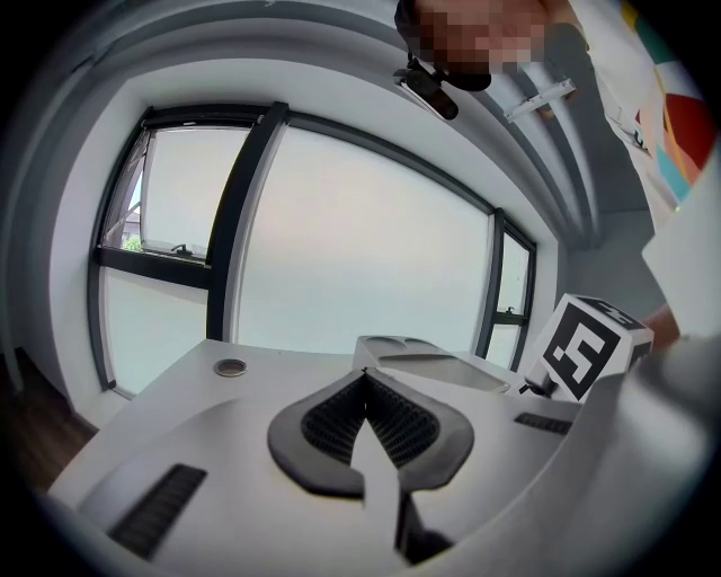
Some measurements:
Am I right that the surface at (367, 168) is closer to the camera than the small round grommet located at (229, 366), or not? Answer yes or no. No
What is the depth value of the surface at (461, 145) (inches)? 25.9 in
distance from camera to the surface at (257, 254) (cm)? 66.0 cm
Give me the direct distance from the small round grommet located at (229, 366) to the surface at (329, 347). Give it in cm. 55.6 cm
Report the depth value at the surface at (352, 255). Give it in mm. 801 mm
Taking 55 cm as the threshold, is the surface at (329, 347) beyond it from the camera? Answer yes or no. Yes
